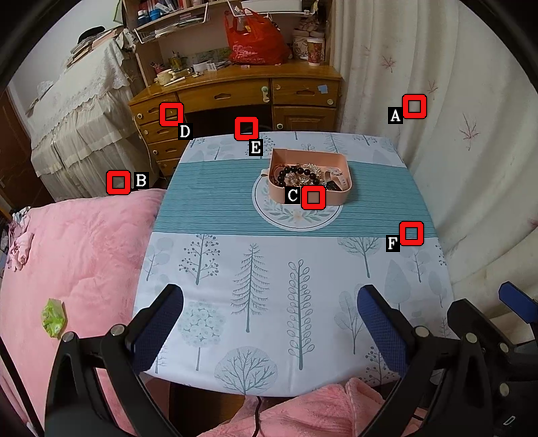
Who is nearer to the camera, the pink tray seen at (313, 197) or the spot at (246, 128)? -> The pink tray seen at (313, 197).
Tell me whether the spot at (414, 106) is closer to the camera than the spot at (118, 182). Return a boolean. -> True
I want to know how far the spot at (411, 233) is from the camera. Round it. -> 38 centimeters.
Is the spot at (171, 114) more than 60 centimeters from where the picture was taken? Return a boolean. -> True
